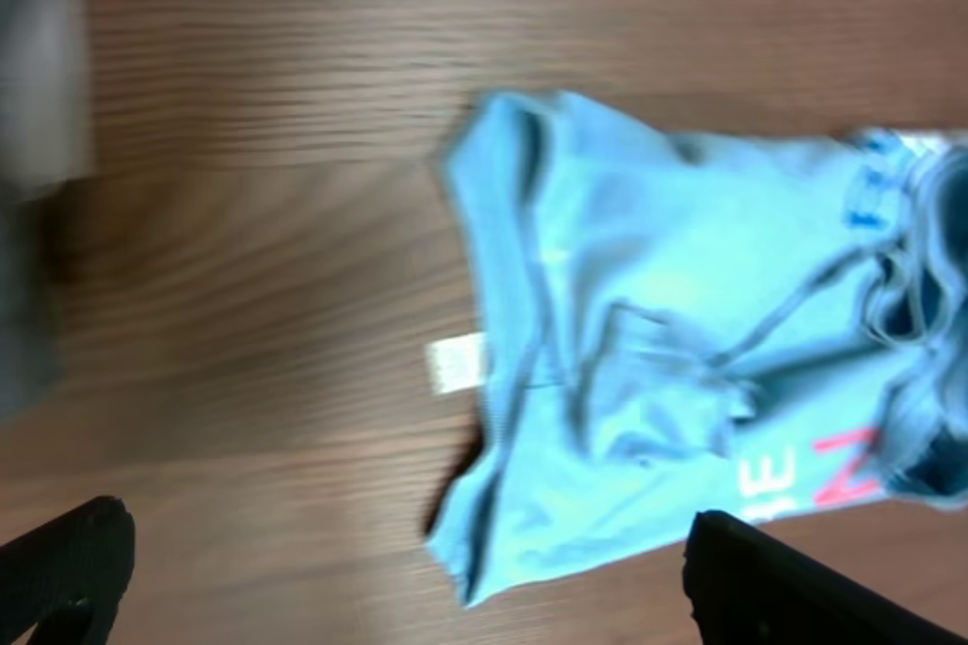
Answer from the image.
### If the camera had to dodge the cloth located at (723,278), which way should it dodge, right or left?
left

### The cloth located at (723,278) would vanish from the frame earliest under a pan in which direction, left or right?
left

